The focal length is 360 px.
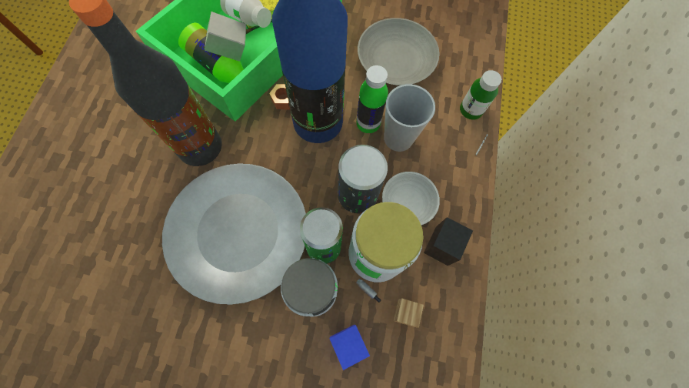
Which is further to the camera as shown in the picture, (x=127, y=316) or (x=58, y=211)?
(x=58, y=211)

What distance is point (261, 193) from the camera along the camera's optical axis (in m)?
0.590

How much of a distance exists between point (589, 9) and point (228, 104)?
184.6 centimetres

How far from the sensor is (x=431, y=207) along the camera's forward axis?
58.6 cm

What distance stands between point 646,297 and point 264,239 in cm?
61.2

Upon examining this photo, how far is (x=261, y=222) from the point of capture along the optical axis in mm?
577

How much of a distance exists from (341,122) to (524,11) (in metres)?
1.511

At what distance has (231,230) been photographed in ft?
1.876

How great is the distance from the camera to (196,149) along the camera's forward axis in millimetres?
560

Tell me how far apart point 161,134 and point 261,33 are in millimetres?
311

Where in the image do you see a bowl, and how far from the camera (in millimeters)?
(399, 50), 693 millimeters

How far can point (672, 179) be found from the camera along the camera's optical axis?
1.886 ft

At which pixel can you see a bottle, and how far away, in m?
(208, 59), 0.615 m

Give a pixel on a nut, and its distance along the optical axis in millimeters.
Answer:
[277, 92], 648 millimeters

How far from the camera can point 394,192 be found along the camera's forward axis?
599 mm

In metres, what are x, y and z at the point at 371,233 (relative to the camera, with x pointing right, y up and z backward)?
(0.033, -0.047, -0.435)

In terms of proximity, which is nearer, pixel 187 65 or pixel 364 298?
pixel 364 298

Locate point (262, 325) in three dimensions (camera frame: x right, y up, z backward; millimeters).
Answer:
(-120, -192, -532)

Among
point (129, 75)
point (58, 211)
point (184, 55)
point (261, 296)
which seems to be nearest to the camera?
point (129, 75)

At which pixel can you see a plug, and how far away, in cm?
(367, 289), 54.1 cm

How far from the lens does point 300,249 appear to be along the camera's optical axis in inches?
21.73
